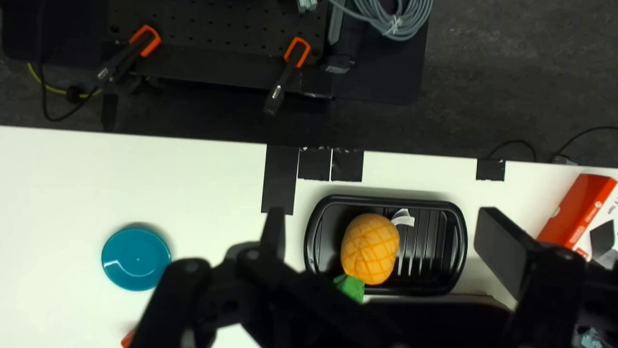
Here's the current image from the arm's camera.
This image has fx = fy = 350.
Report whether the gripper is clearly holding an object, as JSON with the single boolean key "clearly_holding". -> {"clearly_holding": false}
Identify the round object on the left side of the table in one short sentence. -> It is a small, round blue dish or bowl.
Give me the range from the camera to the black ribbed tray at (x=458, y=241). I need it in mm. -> 555 millimetres.
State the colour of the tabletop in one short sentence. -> The tabletop is white.
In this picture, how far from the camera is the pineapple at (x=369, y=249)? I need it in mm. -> 481 millimetres.
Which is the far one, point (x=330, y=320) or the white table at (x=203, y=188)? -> The white table at (x=203, y=188).
